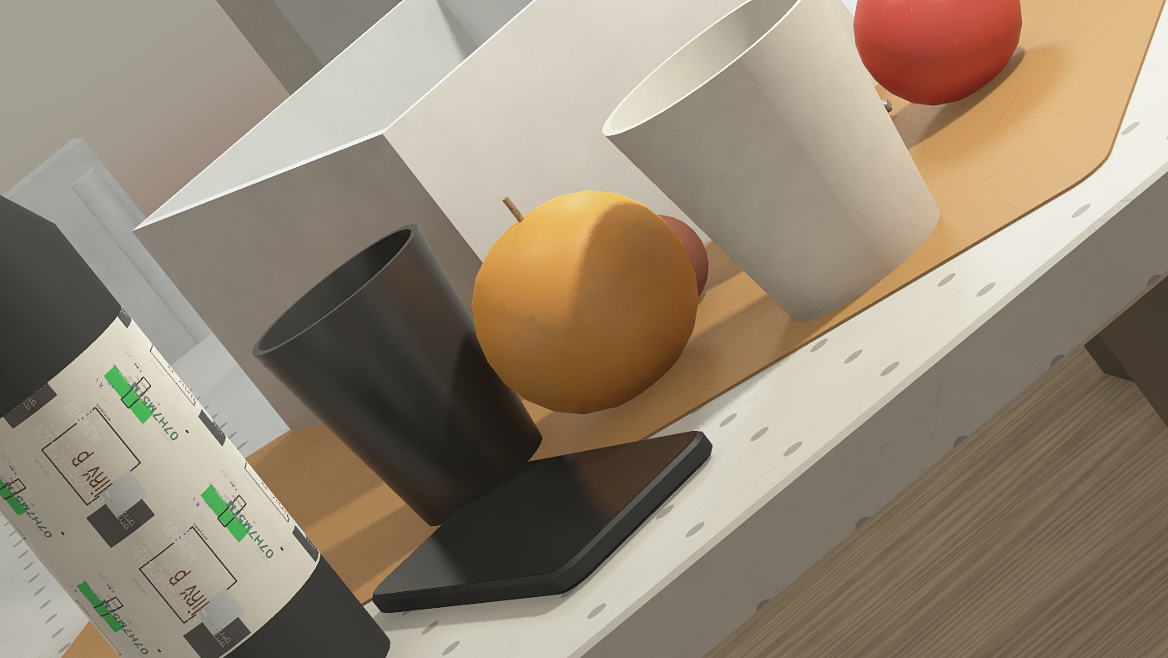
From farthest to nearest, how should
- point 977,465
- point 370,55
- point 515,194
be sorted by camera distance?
1. point 977,465
2. point 370,55
3. point 515,194

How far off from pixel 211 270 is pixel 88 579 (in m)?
0.425

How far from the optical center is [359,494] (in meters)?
1.493

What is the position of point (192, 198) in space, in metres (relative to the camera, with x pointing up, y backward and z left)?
(0.061, -1.684, 0.182)

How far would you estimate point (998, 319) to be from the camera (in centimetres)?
113.5

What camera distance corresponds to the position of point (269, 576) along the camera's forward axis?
1230 millimetres

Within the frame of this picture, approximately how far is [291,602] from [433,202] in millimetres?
235

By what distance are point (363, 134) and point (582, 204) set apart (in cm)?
43.4

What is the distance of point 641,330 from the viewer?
129.2cm

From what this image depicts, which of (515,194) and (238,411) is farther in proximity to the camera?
(238,411)

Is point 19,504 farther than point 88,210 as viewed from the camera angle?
No

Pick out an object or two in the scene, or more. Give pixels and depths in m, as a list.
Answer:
- phone (542, 524): 1.228 m

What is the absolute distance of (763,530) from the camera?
44.27 inches

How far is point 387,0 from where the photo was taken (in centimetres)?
432.0

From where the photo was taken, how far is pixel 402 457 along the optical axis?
134.2 centimetres

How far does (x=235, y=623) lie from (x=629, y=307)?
7.19 inches

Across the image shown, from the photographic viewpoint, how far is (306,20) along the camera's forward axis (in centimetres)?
430.2

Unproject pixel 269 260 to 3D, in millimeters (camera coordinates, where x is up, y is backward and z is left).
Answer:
(30, -1578, 137)
